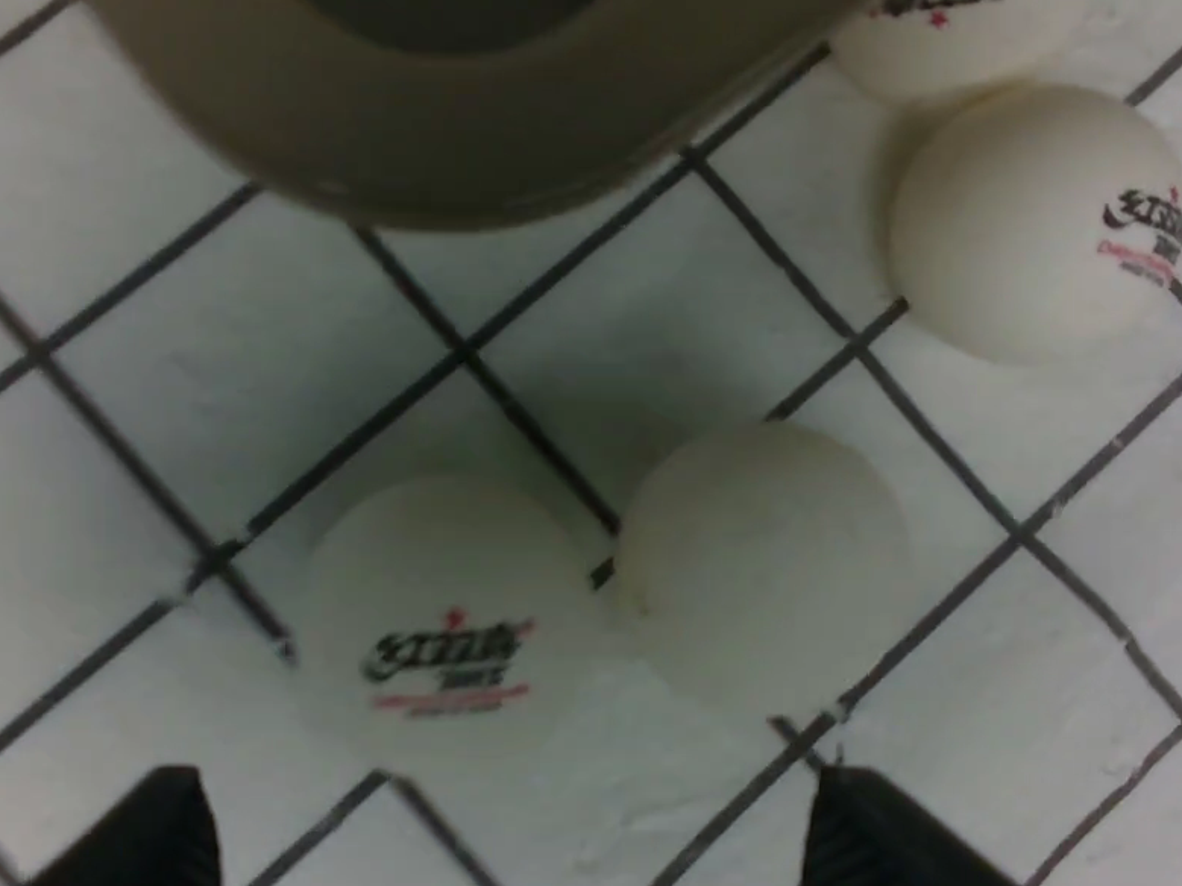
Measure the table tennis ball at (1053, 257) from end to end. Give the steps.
True span: about 3.7 cm
Opposite edges: (988, 102), (1090, 345)
Span in the image = sqrt((1090 - 988)^2 + (345 - 102)^2) = 264 px
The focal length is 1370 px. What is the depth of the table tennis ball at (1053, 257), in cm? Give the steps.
Depth = focal length * true span / span in the image = 1370 * 3.7 / 264 = 19.2 cm
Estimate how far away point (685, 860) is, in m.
0.202
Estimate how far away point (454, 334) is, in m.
0.209
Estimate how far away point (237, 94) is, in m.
0.120
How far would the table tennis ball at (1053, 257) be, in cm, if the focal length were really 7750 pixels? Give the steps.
Depth = focal length * true span / span in the image = 7750 * 3.7 / 264 = 108.6 cm
